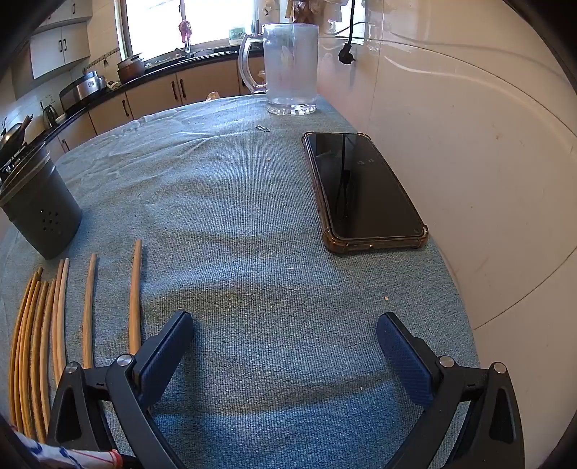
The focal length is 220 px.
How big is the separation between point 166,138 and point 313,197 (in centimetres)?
24.2

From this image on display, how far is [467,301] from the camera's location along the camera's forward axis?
21.4 cm

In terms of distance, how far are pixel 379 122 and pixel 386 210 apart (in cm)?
34.0

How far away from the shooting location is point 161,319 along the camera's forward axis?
0.362ft

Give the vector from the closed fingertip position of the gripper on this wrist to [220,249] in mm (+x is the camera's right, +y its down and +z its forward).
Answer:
(-43, -36, 11)

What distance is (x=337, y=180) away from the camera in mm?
171

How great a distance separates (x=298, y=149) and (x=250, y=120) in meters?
0.11

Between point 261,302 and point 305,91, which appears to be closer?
point 261,302

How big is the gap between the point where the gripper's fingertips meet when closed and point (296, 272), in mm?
24

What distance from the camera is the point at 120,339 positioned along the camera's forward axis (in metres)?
0.10

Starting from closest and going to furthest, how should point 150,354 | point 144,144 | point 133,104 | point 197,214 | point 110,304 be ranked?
point 150,354 → point 110,304 → point 197,214 → point 144,144 → point 133,104

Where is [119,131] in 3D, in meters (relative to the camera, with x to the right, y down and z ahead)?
(-0.351, -0.252, 0.322)

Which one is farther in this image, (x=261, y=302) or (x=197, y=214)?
(x=197, y=214)

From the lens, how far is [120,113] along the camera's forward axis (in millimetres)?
944

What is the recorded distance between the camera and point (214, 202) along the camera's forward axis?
169 mm

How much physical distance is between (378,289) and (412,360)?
0.06 meters

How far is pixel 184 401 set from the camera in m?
0.08

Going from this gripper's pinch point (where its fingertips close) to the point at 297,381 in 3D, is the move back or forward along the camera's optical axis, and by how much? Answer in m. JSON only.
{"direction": "back", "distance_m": 0.037}

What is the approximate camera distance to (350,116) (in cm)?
49.1

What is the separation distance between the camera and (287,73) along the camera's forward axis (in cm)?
24.1

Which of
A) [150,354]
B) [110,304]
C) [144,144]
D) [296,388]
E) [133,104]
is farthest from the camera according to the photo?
[133,104]

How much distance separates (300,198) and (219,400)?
14.7cm

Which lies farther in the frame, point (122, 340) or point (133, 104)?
point (133, 104)

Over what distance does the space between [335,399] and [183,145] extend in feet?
0.96

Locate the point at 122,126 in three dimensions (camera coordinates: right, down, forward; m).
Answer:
(-0.364, -0.277, 0.340)

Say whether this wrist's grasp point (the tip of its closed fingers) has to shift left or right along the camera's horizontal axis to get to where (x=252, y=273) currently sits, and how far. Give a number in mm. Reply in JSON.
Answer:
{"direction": "left", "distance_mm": 20}

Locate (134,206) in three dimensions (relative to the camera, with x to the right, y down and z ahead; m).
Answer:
(-0.141, -0.041, 0.171)
